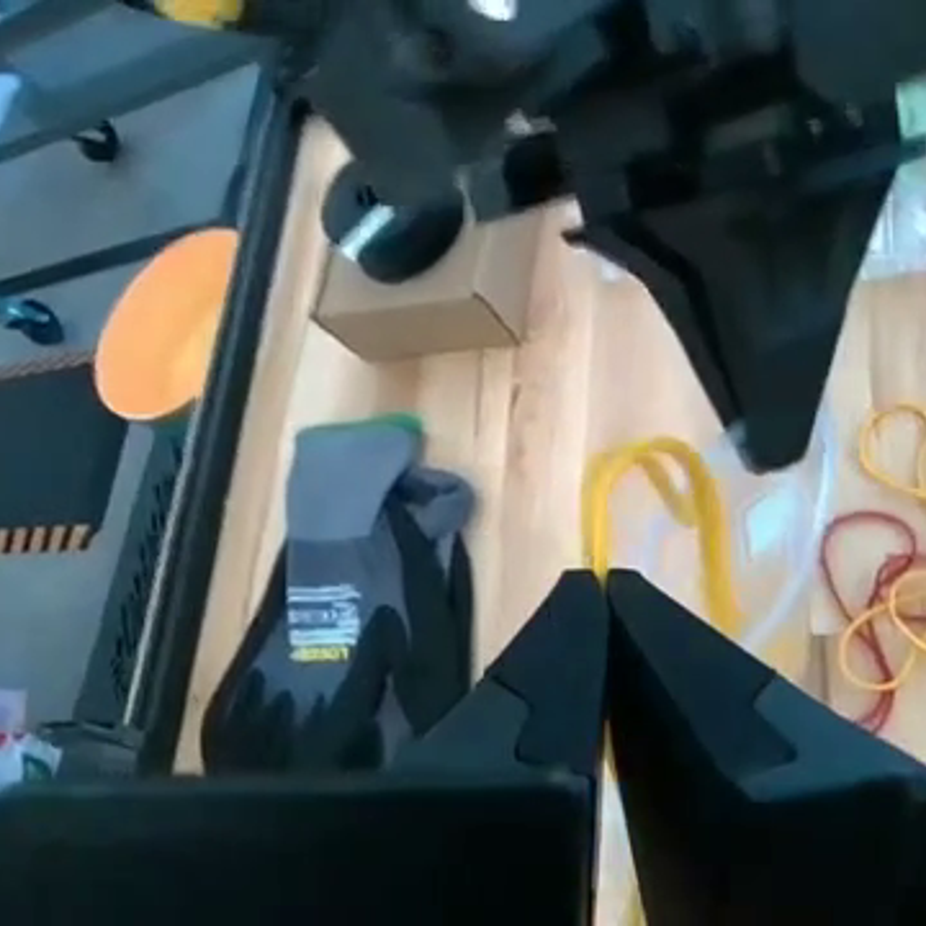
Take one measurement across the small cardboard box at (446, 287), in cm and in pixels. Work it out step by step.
Actual size ≈ 11.4 cm
Edges: (318, 303), (530, 278)
Size in pixels = √((530 - 318)² + (303 - 278)²) = 213 px
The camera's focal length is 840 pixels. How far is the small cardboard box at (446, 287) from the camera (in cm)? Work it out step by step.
Distance from the camera = focal length · actual size / size in pixels = 840 · 11.4 / 213 = 45.0 cm
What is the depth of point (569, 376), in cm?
42.8
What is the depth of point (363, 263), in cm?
43.1
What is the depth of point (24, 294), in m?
2.27
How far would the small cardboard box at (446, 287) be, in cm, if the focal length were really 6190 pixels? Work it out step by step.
Distance from the camera = focal length · actual size / size in pixels = 6190 · 11.4 / 213 = 331.3 cm
